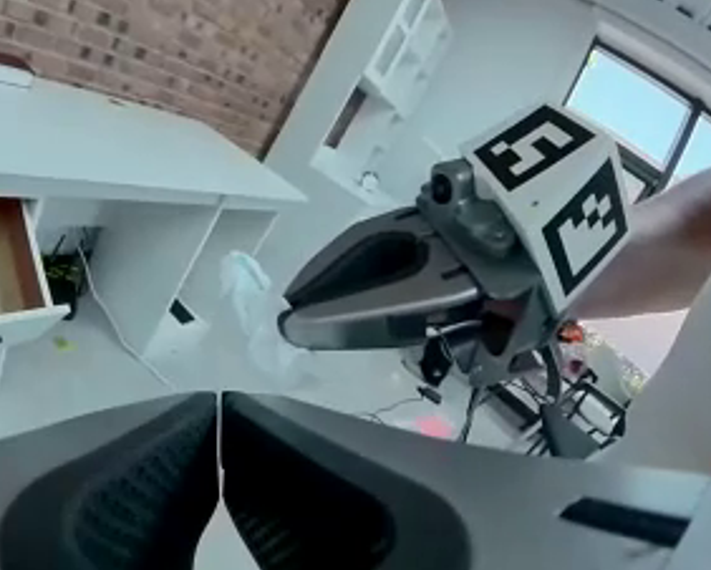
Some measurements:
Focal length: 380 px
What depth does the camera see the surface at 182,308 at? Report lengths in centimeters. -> The depth is 156 cm.
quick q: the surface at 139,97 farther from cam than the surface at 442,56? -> no
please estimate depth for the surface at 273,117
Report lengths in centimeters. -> 201 cm, roughly.
